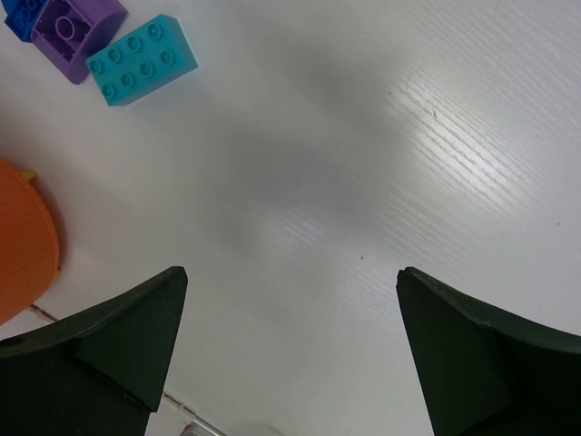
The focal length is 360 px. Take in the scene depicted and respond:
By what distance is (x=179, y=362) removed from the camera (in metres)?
0.328

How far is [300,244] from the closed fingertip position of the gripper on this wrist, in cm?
11.7

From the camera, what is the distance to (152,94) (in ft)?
0.811

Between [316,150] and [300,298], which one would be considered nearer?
[316,150]

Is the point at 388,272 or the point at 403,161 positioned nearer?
the point at 403,161

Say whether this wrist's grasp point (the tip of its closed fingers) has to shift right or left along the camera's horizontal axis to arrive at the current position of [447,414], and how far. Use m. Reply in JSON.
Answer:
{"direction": "right", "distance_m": 0.046}

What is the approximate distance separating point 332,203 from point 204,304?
140 mm

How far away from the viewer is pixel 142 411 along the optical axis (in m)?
0.106

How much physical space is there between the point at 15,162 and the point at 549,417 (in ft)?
1.185

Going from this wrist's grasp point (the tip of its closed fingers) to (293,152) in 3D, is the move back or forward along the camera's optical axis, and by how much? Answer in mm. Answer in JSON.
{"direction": "forward", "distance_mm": 95}

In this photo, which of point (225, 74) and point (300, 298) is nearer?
point (225, 74)

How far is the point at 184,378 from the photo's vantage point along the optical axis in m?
0.333

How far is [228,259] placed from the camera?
0.281 m

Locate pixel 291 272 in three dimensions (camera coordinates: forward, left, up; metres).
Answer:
(0.275, 0.004, -0.038)

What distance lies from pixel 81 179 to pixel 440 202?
0.888 ft

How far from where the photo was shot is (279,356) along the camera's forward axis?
12.00 inches

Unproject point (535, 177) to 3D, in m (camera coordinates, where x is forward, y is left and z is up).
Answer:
(0.221, -0.149, 0.028)

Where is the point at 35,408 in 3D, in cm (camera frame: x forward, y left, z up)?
(6.3, 4.6, -3.3)

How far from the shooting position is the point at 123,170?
0.890 feet

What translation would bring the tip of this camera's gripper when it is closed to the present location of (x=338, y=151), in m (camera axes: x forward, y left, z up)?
(0.089, -0.030, 0.069)

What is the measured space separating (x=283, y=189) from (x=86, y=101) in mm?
158

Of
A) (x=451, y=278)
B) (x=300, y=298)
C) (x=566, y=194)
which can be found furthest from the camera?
(x=300, y=298)

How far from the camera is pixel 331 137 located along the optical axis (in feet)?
0.773

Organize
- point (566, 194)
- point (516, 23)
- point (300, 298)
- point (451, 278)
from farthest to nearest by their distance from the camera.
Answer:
point (300, 298) → point (451, 278) → point (566, 194) → point (516, 23)

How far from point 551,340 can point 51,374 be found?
9.8 cm

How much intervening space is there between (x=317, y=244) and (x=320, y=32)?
5.53 inches

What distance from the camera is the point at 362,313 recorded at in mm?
276
